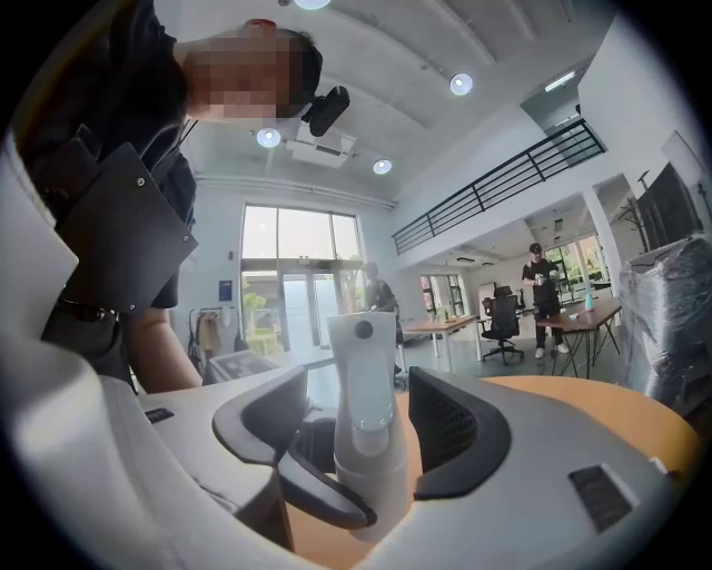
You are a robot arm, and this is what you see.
Seen from the camera, the point at column 404, row 206 lies at a depth of 6.27 metres.
Seen from the camera, the point at column 475, row 374 lies at a depth of 2.23 metres.
Seen from the camera, the point at column 356, row 128 lies at a depth of 4.21 metres.
Seen from the camera, the point at column 482, row 303 lies at a depth of 7.23 metres.
Seen from the camera, the point at column 266, row 266 lies at a depth of 4.73 metres.
Seen from the camera, the point at column 303, row 291 lies at a depth of 5.19 metres.
Relative to the camera, the point at column 289, row 323 sits at a depth of 4.77 metres.
